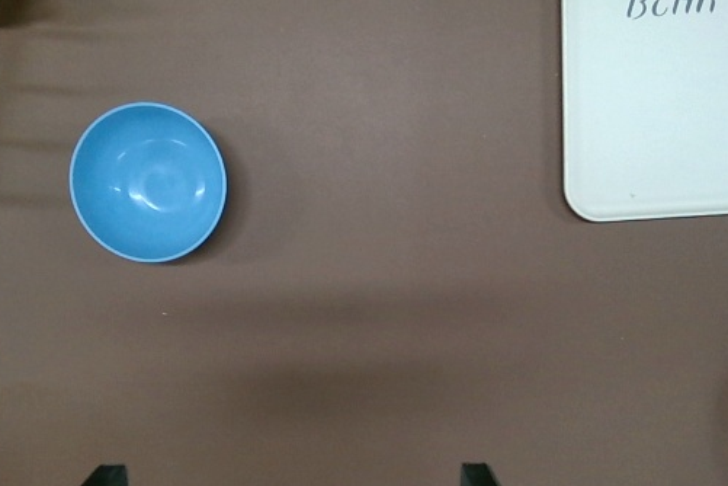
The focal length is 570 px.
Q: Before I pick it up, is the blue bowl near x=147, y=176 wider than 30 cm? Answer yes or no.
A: no
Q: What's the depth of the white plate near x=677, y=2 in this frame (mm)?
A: About 494 mm from the camera.
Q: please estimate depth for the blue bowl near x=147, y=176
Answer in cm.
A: Roughly 51.3 cm.
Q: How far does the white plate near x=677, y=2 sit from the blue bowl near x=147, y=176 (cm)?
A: About 49.9 cm.
